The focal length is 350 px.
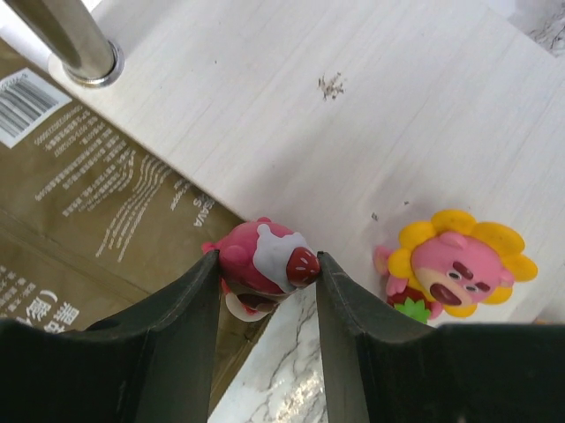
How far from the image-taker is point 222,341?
19.7 cm

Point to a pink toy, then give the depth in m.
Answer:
(257,259), 0.132 m

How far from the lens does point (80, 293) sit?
197 millimetres

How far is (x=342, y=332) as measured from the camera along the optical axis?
0.084 metres

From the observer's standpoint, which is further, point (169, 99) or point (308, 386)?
point (308, 386)

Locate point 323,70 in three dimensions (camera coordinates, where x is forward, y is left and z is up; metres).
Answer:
(0.199, -0.022, 0.084)

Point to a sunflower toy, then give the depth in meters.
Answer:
(455, 269), 0.143 meters

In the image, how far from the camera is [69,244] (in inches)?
8.04

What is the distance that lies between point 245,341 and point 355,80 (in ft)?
0.552

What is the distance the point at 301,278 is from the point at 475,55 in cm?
18.4

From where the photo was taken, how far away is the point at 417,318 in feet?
0.534

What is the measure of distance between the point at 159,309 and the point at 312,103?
0.490 ft

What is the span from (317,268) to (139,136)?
0.396 ft

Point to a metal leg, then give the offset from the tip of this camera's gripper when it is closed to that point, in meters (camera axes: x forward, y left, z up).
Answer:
(75, 45), offset (0.007, 0.089, 0.097)

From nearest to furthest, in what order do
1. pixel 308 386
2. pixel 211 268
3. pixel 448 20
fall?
pixel 211 268, pixel 448 20, pixel 308 386

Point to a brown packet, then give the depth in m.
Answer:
(84, 212), 0.212 m

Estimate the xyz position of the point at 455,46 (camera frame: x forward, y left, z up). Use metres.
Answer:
(0.211, -0.105, 0.105)

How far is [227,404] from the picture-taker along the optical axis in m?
0.236

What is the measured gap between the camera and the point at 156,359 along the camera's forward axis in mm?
69

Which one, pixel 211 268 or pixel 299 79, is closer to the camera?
pixel 211 268

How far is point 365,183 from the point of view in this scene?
0.195m
